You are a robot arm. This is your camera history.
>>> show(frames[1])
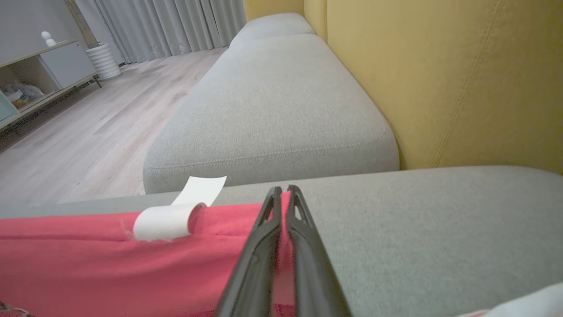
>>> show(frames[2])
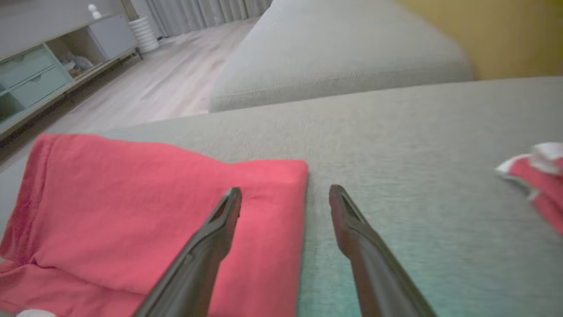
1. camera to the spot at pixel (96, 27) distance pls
About 74.1in from the camera.
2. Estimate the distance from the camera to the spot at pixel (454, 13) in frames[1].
It's roughly 11.1in from the lens.
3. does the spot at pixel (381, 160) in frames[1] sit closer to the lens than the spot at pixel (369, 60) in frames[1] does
Yes.
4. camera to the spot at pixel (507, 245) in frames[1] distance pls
Looks like 7.5in.
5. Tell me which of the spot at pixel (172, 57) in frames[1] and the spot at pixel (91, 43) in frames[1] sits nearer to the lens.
It looks like the spot at pixel (91, 43) in frames[1] is nearer.
